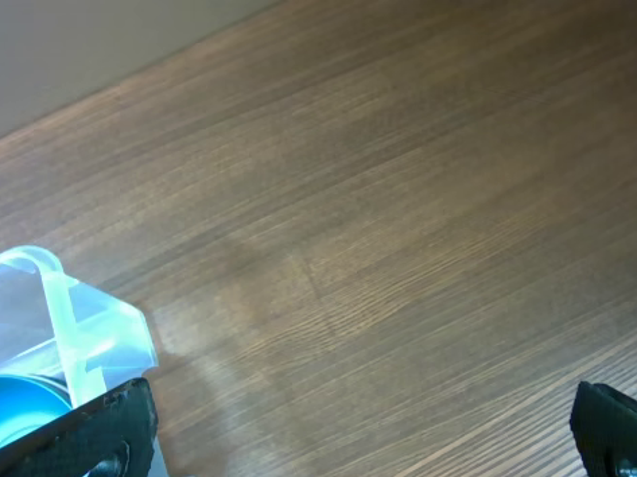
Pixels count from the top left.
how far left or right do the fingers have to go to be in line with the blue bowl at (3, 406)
Left 30.2 centimeters.
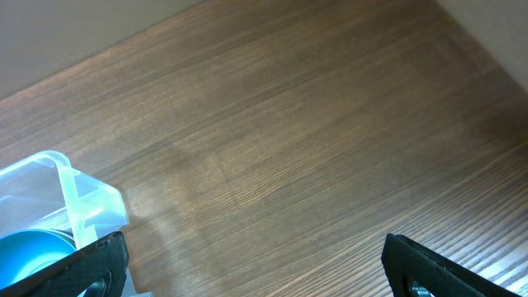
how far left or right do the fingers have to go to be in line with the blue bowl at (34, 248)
Left 30.2 centimeters.
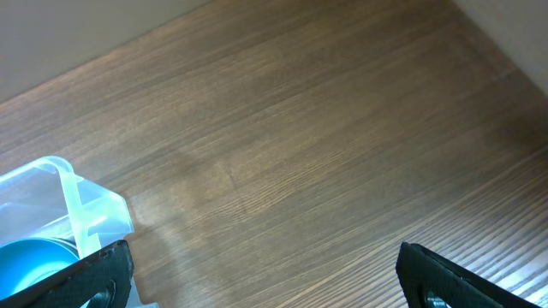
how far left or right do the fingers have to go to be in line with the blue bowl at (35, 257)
Left 30.2 centimeters.
